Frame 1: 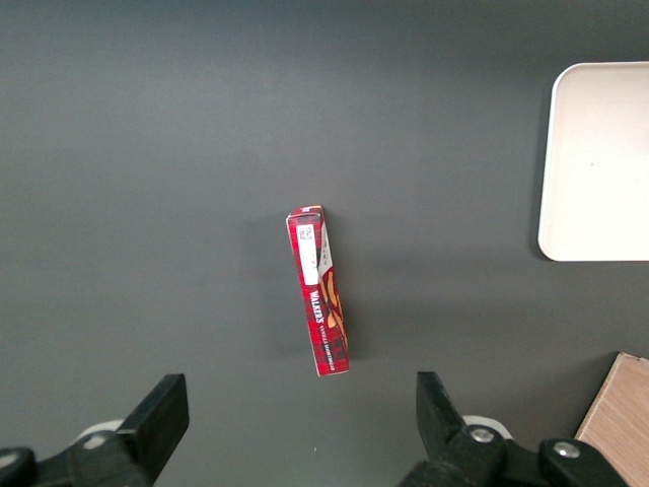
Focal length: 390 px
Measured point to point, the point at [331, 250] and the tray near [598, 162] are 39.2 centimetres apart.
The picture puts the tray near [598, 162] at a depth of 54.1 centimetres.
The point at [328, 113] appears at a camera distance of 54.2 centimetres.
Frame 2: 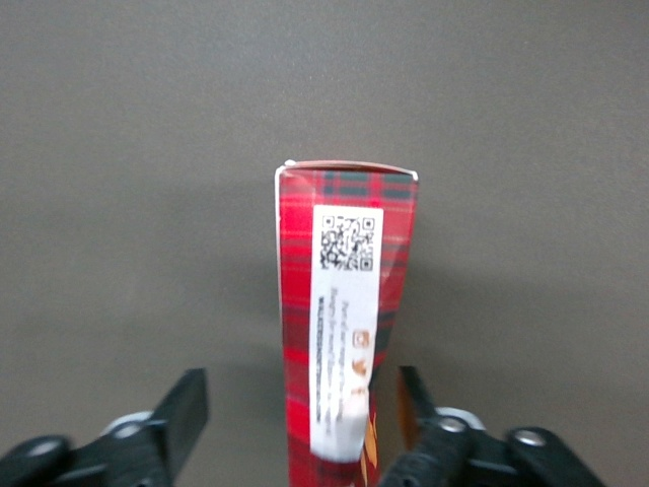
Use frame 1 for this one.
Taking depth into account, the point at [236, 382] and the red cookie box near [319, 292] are 25.6 centimetres apart.
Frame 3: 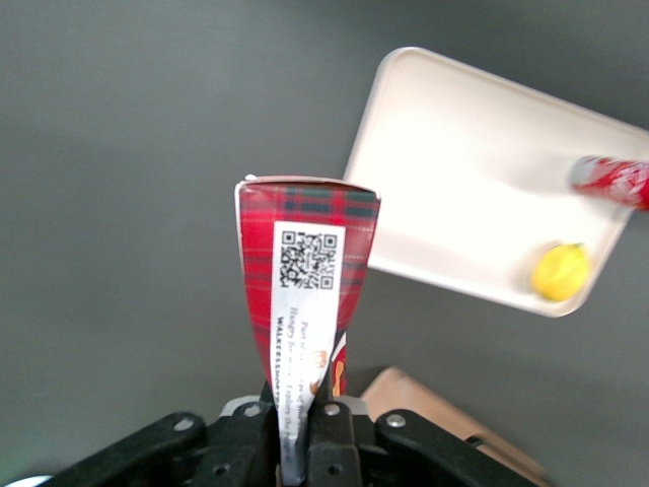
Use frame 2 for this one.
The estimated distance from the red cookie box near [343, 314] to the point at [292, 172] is 4.2 centimetres.
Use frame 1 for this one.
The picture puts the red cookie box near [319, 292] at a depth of 48.4 centimetres.
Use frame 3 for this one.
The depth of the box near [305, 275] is 10.5 centimetres.
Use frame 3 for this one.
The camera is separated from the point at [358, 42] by 45.4 centimetres.
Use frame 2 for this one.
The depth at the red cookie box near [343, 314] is 11.1 centimetres.
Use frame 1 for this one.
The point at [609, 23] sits 50.8 centimetres from the camera.
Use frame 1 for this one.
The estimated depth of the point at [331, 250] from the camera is 58.0 centimetres.
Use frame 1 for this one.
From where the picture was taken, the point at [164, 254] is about 59.0 centimetres away.
